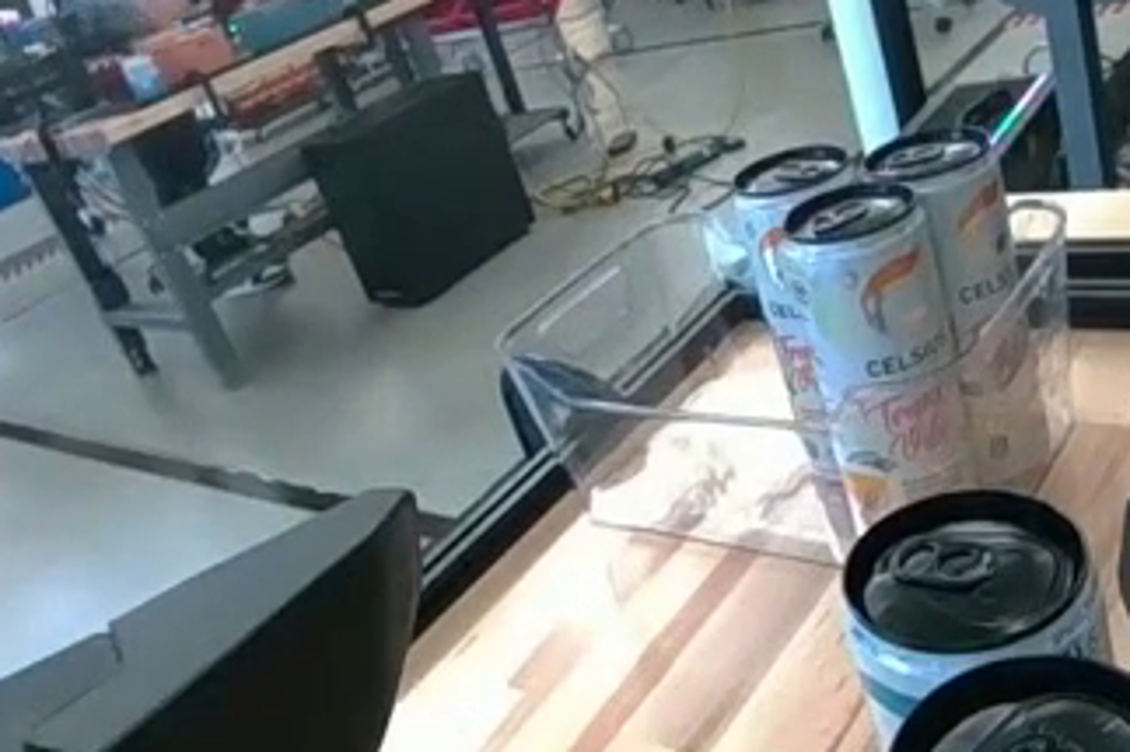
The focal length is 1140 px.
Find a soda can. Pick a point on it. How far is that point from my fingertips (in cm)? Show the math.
Where the fingertips would meet: pixel (787, 546), depth ≈ 11.0 cm
Soda can: pixel (967, 578), depth ≈ 24.7 cm
Forward = object depth - fingertip depth = 24.7 - 11.0 = 13.7 cm
Right of the fingertips ≈ 5.2 cm
Down from the fingertips ≈ 3.1 cm
Distance = √(forward² + right² + down²) = √(13.7² + 5.2² + 3.1²) = 15.0 cm
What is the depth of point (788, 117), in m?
4.054
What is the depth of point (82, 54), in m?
3.403
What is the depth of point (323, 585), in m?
0.085
